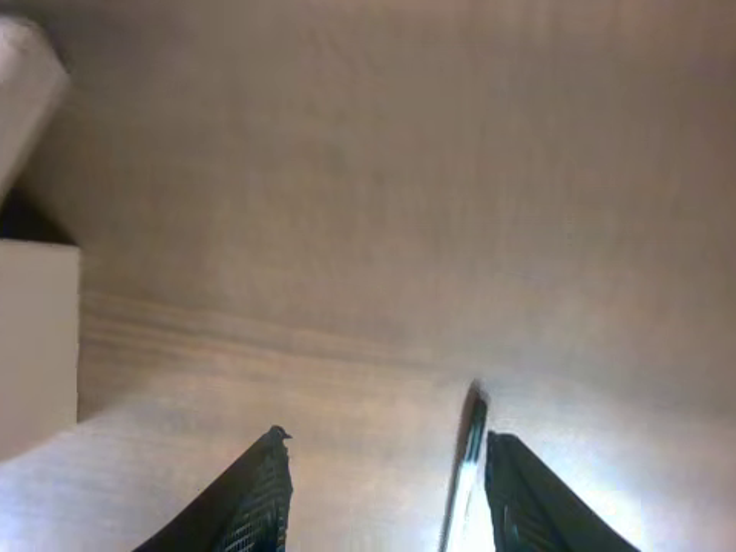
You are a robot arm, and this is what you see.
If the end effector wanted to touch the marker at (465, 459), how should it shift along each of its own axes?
right: 0.053 meters / down: 0.205 meters / forward: 0.205 meters
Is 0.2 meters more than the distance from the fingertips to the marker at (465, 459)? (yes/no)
no
